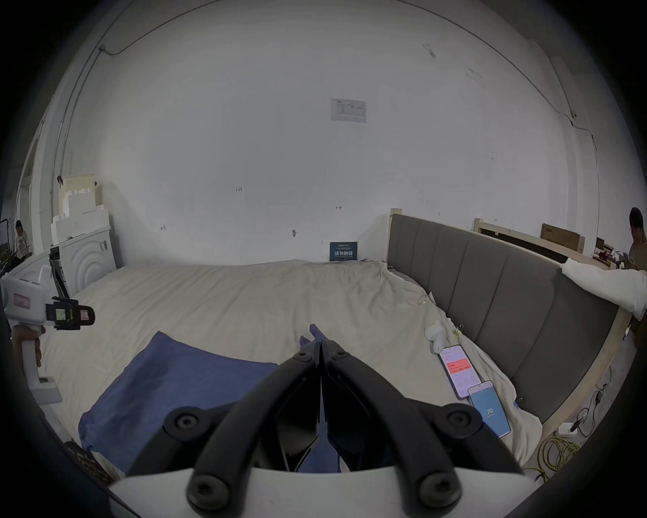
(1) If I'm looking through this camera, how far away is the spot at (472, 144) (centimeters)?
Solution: approximately 102.1 cm
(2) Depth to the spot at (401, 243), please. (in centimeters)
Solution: approximately 91.5 cm
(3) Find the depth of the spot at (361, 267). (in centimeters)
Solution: approximately 101.4 cm
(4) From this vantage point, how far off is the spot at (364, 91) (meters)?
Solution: approximately 0.898 m
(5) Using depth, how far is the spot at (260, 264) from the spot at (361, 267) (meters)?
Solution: approximately 0.587 m
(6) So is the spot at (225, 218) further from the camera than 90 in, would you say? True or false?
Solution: false
